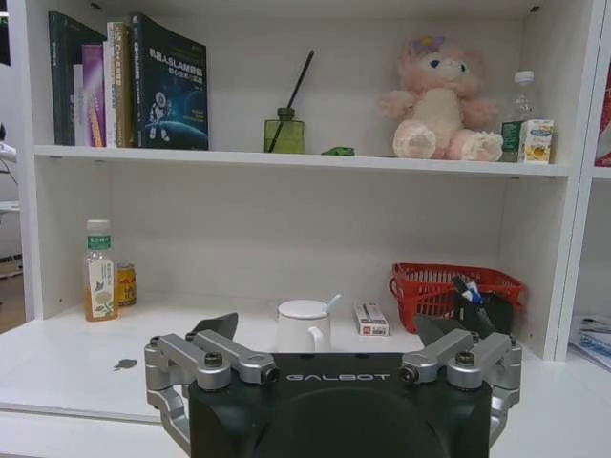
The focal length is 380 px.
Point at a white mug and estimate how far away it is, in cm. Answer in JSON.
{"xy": [304, 325], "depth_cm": 57.5}
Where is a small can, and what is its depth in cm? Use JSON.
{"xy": [125, 284], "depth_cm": 83.2}
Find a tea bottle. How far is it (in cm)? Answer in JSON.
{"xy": [98, 272], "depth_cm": 74.4}
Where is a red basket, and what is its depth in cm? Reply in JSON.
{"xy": [430, 287], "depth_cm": 73.7}
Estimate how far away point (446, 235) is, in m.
0.89
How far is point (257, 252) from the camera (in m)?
0.94
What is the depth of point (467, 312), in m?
0.65
